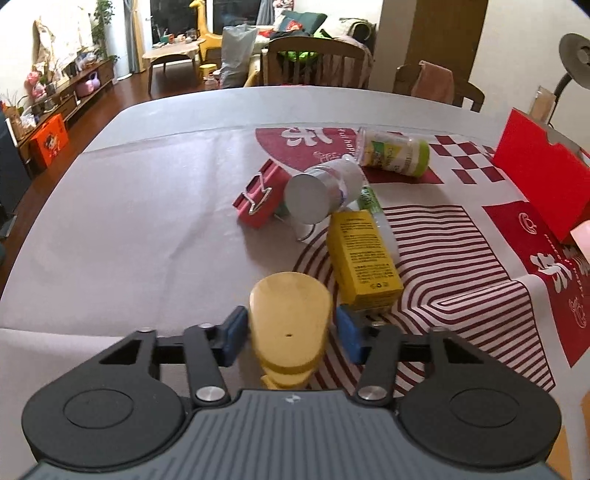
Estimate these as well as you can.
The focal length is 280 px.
the point at (417, 224) depth (cm) = 24
the point at (68, 342) camera depth (cm) = 13
distance camera to the point at (466, 49) (cm) = 158
the point at (90, 398) range from camera (cm) = 5
camera proximity the point at (192, 102) vs the point at (233, 76) = point at (192, 102)
the point at (131, 411) depth value (cm) = 5
straight-line distance the point at (417, 224) to the point at (90, 398) (cm) = 26
